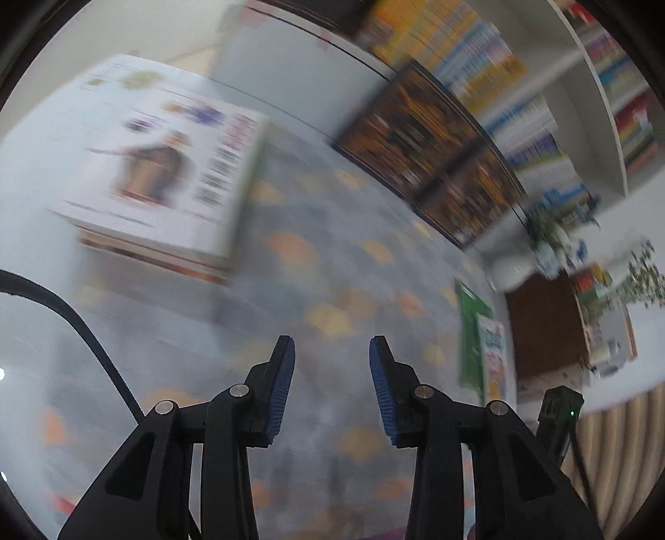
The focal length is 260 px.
> how far the grey-blue counter located at (316, 266) from the spot at (331, 288)
1.2 in.
> The grey-blue counter located at (316, 266) — depth?
11.7 in.
> Could you estimate how far the spot at (515, 220) is from the camera?
21.4 in.
